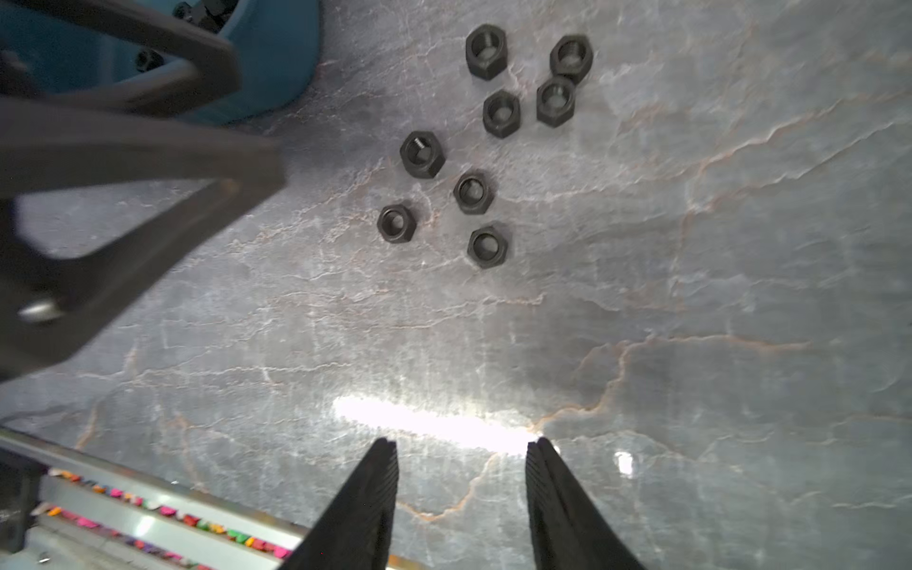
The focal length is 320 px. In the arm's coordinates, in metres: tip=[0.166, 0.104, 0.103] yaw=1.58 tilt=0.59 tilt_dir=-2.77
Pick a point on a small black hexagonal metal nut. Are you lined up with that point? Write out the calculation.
Small black hexagonal metal nut: at (397, 224)
Spot straight below the gripper: (494, 387)
Offset right in the image: about -0.061 m
Offset up in the image: about 0.092 m
Image right, in the arm's axes = (cos(yaw), sin(yaw)) = (cos(1.58), sin(1.58)) = (-0.009, 1.000)
Image up, in the arm's axes = (-sin(yaw), cos(yaw)) = (-1.000, -0.009)
Move = offset right * image right + offset up * image up = -0.061 * (-0.009, 1.000) + 0.092 * (-1.000, -0.009) = (-0.091, -0.062) m
Goal = tip + move = (0.166, 0.104) + (-0.091, -0.062) = (0.075, 0.042) m
Length of the move = sqrt((-0.091)^2 + (-0.062)^2) = 0.110 m
Lined up (within 0.02 m)? 0.110 >= 0.02, so no
